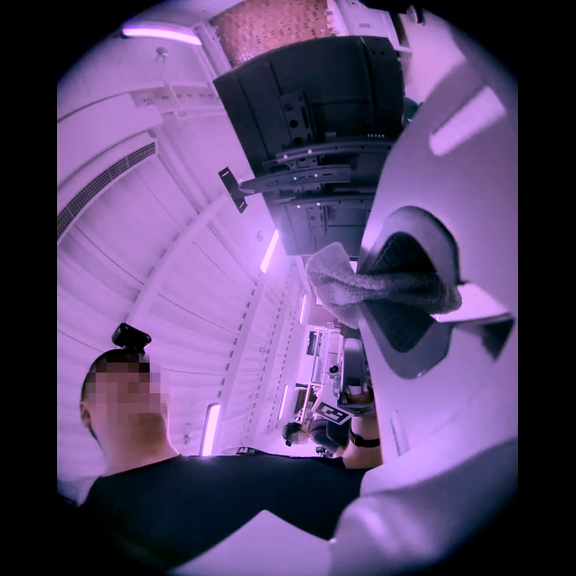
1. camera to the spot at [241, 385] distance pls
From where the picture was taken, the spot at [241, 385] is about 2.43 metres away.
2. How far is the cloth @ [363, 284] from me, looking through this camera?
The cloth @ [363, 284] appears at a camera distance of 0.09 metres.
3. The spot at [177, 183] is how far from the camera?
As far as I can tell, the spot at [177, 183] is 1.07 metres from the camera.
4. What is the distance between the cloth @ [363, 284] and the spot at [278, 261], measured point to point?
A string stretched from the cloth @ [363, 284] to the spot at [278, 261] would measure 3.67 metres.
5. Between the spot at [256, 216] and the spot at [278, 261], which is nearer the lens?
Out of the spot at [278, 261] and the spot at [256, 216], closest to the camera is the spot at [256, 216].
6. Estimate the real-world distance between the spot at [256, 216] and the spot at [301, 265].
In the real scene, the spot at [256, 216] and the spot at [301, 265] are separated by 2.34 metres, point to point.
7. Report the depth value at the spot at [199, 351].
Along the camera's viewing axis, the spot at [199, 351] is 1.60 metres out.
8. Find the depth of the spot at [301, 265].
The photo places the spot at [301, 265] at a depth of 4.48 metres.
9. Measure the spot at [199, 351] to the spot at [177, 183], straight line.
Straight-line distance, the spot at [199, 351] to the spot at [177, 183]: 2.15 metres.
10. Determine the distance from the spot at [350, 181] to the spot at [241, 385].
The estimated distance from the spot at [241, 385] to the spot at [350, 181] is 3.40 metres.
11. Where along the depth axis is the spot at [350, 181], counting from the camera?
From the lens, the spot at [350, 181] is about 0.43 metres away.
